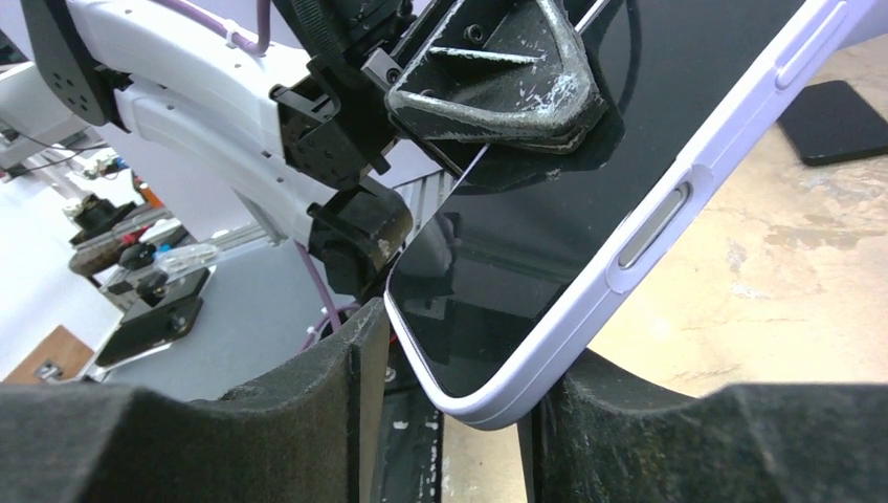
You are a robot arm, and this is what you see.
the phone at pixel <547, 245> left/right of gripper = right
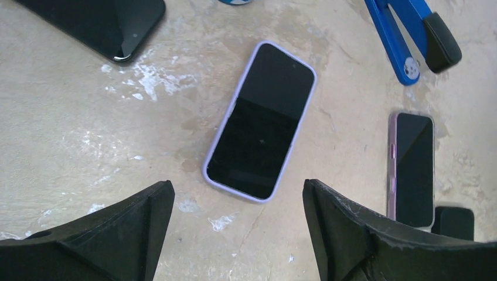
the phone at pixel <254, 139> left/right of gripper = right
